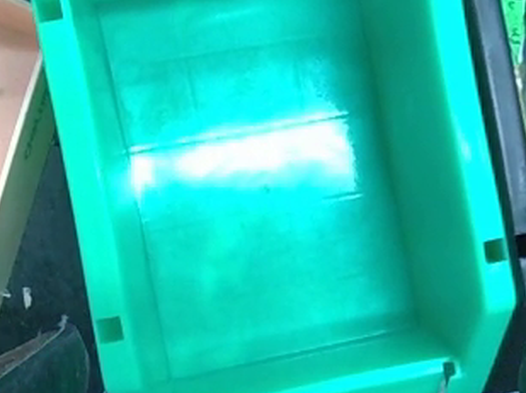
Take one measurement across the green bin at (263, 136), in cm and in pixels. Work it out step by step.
Physical size ≈ 12.5 cm
Edge pixels: (67, 181), (502, 98)
Apparent size = √((502 − 67)² + (181 − 98)²) = 443 px
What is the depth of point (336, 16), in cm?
28.3
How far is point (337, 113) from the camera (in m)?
0.285
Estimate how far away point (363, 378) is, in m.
0.246
